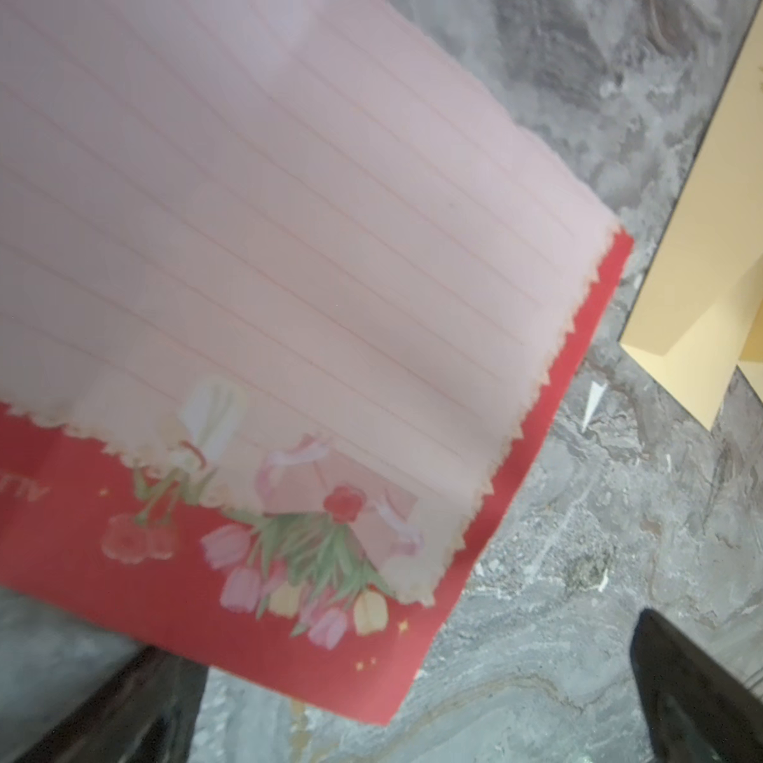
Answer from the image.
the letter paper at x=229, y=252 horizontal side vs hand: Left
Aim at the letter paper at x=229, y=252 image vertical direction: Up
forward reach from the gripper tips to the letter paper at x=229, y=252: 2.2 cm
